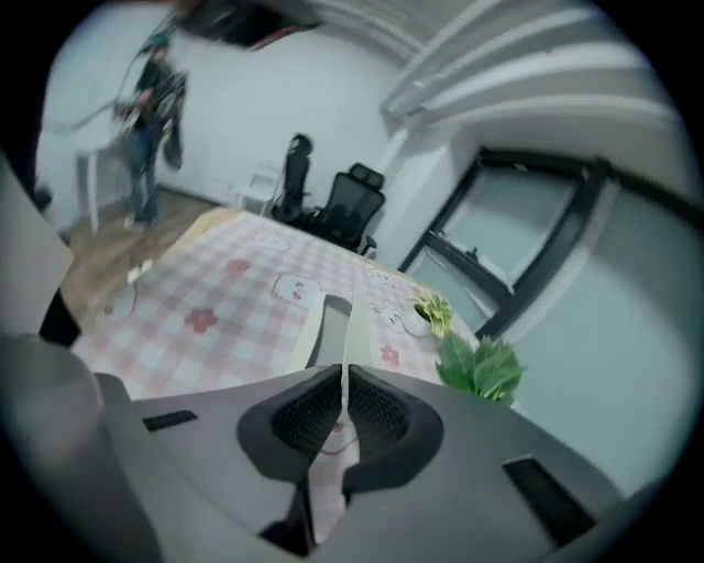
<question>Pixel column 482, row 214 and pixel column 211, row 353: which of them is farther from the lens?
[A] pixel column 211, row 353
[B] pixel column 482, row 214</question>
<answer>B</answer>
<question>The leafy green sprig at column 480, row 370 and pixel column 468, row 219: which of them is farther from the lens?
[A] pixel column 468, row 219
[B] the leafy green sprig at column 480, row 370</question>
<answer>A</answer>
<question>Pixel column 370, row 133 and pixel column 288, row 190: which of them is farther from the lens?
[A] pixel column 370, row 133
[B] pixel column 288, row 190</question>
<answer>A</answer>
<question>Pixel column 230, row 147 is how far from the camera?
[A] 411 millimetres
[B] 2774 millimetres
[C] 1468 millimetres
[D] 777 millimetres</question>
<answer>C</answer>
